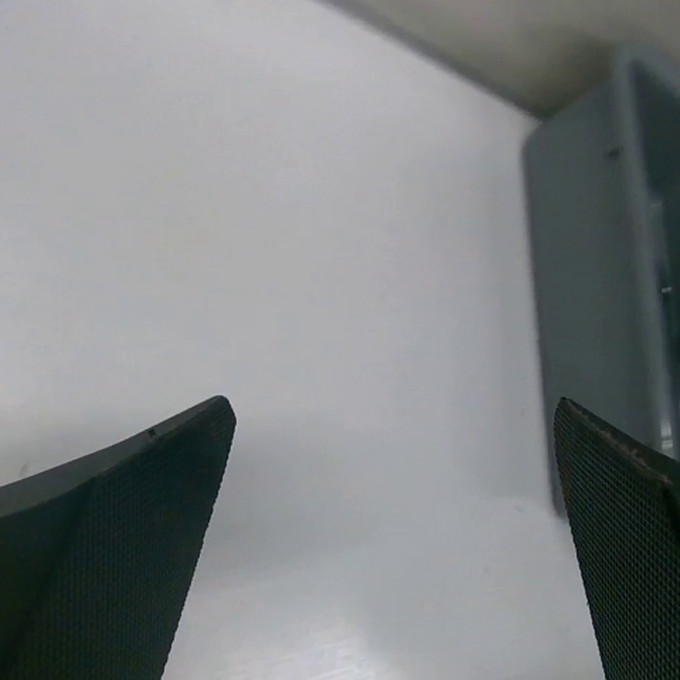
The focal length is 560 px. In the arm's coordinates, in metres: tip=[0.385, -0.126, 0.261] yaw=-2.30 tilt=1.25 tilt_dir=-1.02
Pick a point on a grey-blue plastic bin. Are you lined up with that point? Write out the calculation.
Grey-blue plastic bin: at (631, 169)
Where the gripper would land if lowered straight down: (133, 450)
Gap right in the picture ≈ 0.344 m
Gap up in the picture ≈ 0.262 m
Picture right, in the arm's axes = (cos(yaw), sin(yaw)) = (cos(-2.30), sin(-2.30)) = (-0.666, -0.746)
Picture up, in the arm's axes = (-sin(yaw), cos(yaw)) = (0.746, -0.666)
Move = gap right * picture right + gap up * picture up = 0.344 * (-0.666, -0.746) + 0.262 * (0.746, -0.666) = (-0.034, -0.431) m
New position = tip + move = (0.385, -0.126) + (-0.034, -0.431) = (0.351, -0.557) m
Length of the move = sqrt((-0.034)^2 + (-0.431)^2) = 0.432 m
Lined up (within 0.02 m)? 0.432 >= 0.02, so no
